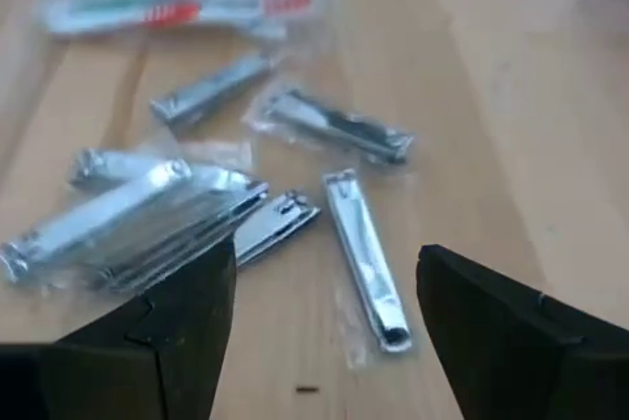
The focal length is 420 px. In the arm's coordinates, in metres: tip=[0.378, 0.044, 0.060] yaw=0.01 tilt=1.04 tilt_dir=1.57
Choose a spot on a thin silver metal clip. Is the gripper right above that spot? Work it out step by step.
Thin silver metal clip: at (287, 211)
Spot straight below the gripper: (309, 337)
Offset right in the image: about -0.009 m
Offset up in the image: about 0.049 m
Image right, in the arm's axes = (cos(yaw), sin(yaw)) = (cos(0.01), sin(0.01)) = (1.000, 0.010)
Image up, in the arm's axes = (-sin(yaw), cos(yaw)) = (-0.010, 1.000)
Move = offset right * image right + offset up * image up = -0.009 * (1.000, 0.010) + 0.049 * (-0.010, 1.000) = (-0.009, 0.049) m
New position = tip + move = (0.378, 0.044) + (-0.009, 0.049) = (0.369, 0.093) m
Length of the move = sqrt((-0.009)^2 + 0.049^2) = 0.050 m
Lined up (within 0.02 m)? 0.050 >= 0.02, so no
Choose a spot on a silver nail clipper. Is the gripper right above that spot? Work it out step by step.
Silver nail clipper: at (346, 197)
Spot straight below the gripper: (309, 337)
Offset right in the image: about 0.018 m
Offset up in the image: about 0.057 m
Image right, in the arm's axes = (cos(yaw), sin(yaw)) = (cos(0.01), sin(0.01)) = (1.000, 0.010)
Image up, in the arm's axes = (-sin(yaw), cos(yaw)) = (-0.010, 1.000)
Move = offset right * image right + offset up * image up = 0.018 * (1.000, 0.010) + 0.057 * (-0.010, 1.000) = (0.017, 0.057) m
New position = tip + move = (0.378, 0.044) + (0.017, 0.057) = (0.395, 0.101) m
Length of the move = sqrt(0.017^2 + 0.057^2) = 0.059 m
Lined up (within 0.02 m)? 0.059 >= 0.02, so no
